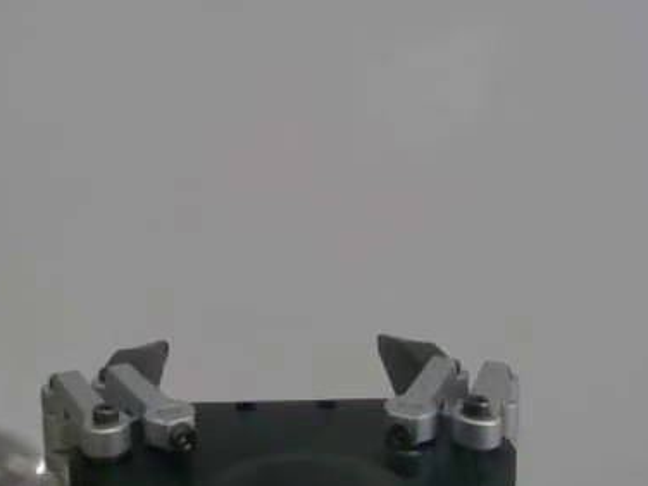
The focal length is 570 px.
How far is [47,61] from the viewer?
73.4 cm

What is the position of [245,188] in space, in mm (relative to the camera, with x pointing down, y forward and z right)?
(-55, 566, -80)

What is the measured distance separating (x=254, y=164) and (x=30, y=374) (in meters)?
0.435

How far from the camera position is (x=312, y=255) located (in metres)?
0.529

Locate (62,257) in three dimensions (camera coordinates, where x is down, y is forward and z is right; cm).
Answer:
(1.9, 70.1, -33.7)

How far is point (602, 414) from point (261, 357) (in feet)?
0.937

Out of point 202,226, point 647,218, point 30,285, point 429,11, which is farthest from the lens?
point 30,285

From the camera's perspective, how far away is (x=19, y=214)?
74.7 cm

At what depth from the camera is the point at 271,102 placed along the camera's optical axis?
55.8cm

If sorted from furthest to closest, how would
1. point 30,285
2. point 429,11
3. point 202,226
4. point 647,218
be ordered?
point 30,285 → point 202,226 → point 429,11 → point 647,218

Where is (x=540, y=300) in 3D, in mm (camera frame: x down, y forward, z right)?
(45, 470, 169)

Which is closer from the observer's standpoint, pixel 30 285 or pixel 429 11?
pixel 429 11

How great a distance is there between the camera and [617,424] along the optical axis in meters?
0.448

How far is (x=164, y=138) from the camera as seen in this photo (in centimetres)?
62.2

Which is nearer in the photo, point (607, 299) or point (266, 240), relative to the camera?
point (607, 299)

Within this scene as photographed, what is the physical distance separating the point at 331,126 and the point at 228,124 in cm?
11.9

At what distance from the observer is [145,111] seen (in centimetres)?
64.0

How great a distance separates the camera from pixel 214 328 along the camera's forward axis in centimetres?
57.7

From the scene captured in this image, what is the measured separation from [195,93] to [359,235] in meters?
0.247

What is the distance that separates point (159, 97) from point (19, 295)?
1.146ft

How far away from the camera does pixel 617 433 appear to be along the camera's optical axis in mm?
448

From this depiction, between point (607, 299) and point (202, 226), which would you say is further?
point (202, 226)

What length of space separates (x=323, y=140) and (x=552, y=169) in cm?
19.6
